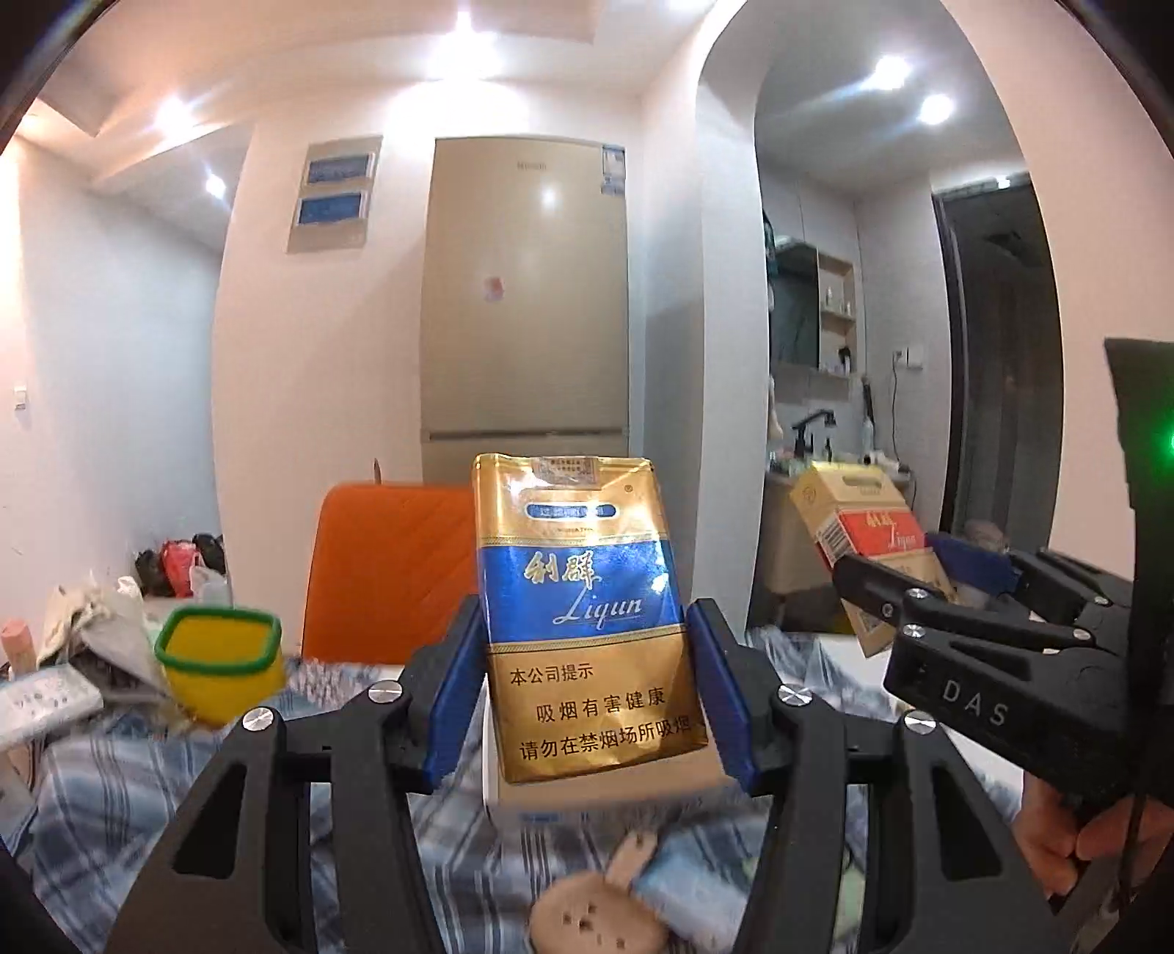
Exceeds 0.07 metres in width: the blue-and-gold pack at (587,624)?
[A] Yes [B] No
-> [B]
How far is the yellow green-rimmed tub at (219,664) from where the picture was taken?
[A] 0.041 metres [B] 0.078 metres [C] 0.279 metres [D] 0.147 metres
-> [C]
